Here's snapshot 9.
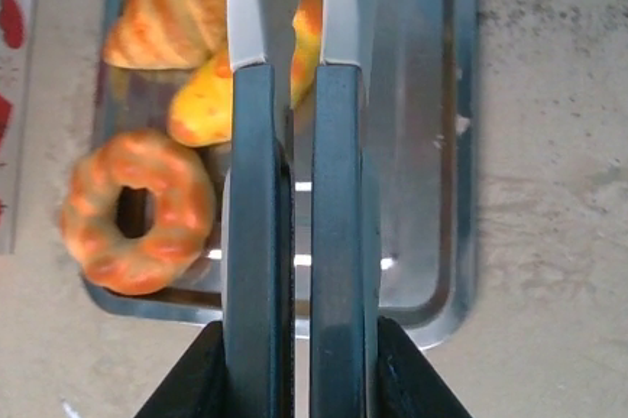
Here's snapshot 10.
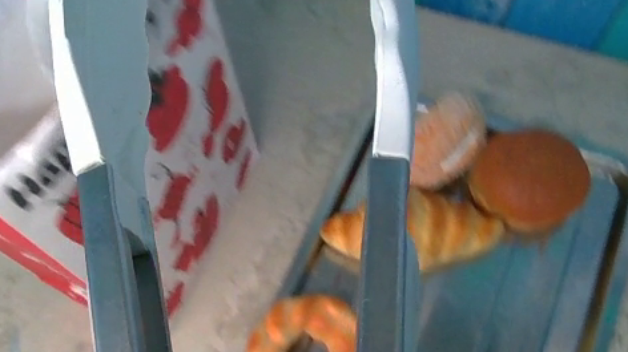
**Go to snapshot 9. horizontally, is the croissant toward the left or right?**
Left.

